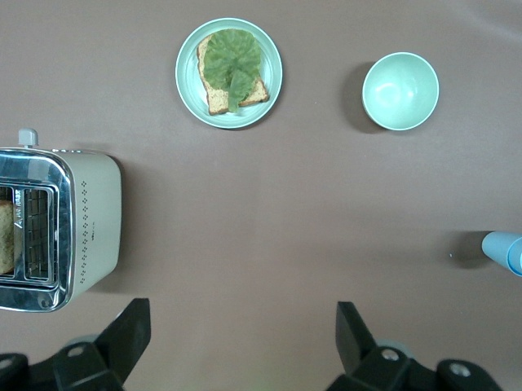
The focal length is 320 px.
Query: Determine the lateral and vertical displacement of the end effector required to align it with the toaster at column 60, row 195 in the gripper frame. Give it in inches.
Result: 11.3 inches left, 1.7 inches up.
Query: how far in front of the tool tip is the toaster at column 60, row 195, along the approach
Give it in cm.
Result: 29.8 centimetres.
